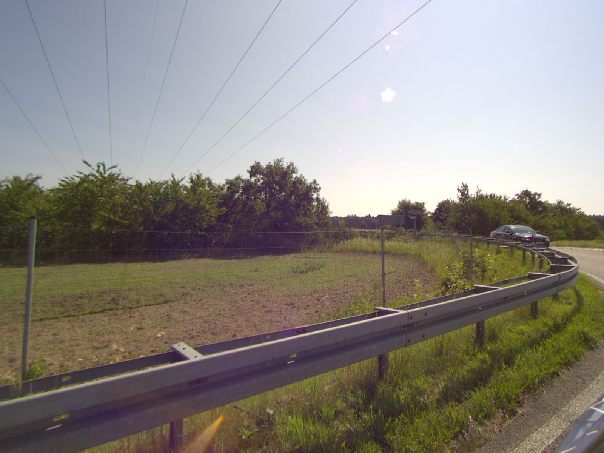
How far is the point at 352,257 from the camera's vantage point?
2475 centimetres

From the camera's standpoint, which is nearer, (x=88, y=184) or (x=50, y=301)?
(x=50, y=301)

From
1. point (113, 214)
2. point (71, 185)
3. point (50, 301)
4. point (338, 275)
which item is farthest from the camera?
point (113, 214)

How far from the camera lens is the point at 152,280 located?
1502cm

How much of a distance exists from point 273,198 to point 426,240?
12.9 m

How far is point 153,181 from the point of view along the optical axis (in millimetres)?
27593

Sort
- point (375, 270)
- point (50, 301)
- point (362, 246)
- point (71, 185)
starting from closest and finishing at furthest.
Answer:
point (50, 301)
point (375, 270)
point (71, 185)
point (362, 246)

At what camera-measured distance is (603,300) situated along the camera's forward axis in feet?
24.0

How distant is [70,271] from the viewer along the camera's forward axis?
17688 millimetres

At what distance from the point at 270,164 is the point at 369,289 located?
21.2m

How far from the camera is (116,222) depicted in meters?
24.0

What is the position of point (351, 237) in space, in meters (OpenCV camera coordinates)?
(4.57, 1.00, 34.70)

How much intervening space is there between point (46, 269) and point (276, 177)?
16.2 meters

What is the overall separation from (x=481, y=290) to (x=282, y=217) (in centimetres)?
2372

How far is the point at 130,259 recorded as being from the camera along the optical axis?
23708mm

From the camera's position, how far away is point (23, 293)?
1244 centimetres

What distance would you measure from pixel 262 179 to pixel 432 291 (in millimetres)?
19130

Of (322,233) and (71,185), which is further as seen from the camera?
(322,233)

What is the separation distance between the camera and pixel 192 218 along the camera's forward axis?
89.2 ft

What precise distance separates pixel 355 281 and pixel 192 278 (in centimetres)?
675

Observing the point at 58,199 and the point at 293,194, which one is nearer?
the point at 58,199

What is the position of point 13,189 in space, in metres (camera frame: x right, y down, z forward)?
(-16.67, -2.06, 21.63)

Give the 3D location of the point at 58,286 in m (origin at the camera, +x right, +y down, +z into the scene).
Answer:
(-8.99, 2.14, 13.86)
